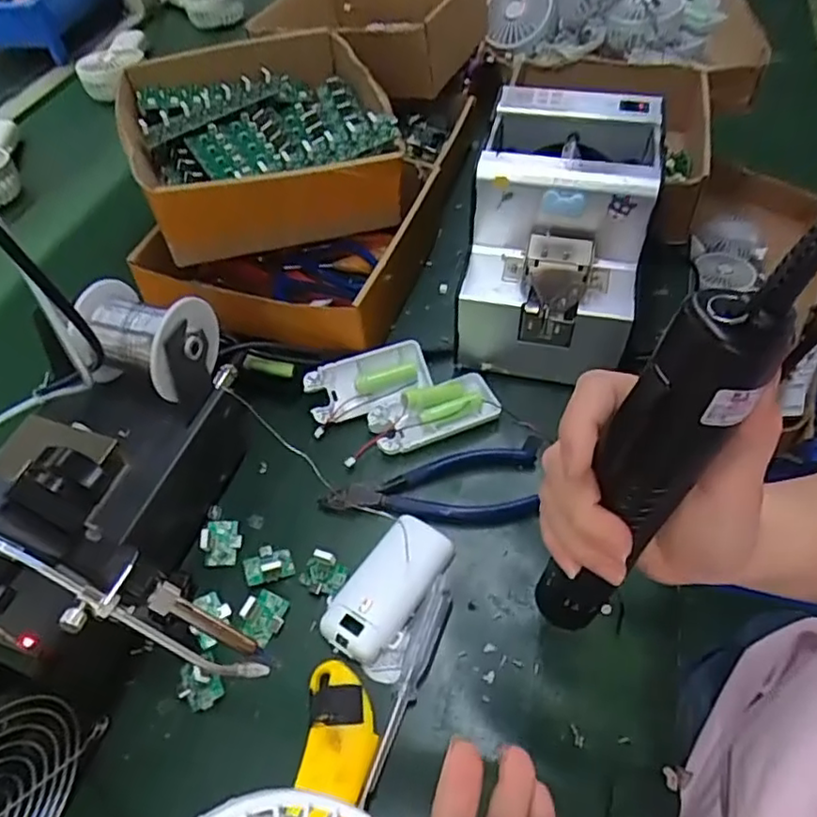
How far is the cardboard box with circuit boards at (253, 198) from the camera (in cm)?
55.7
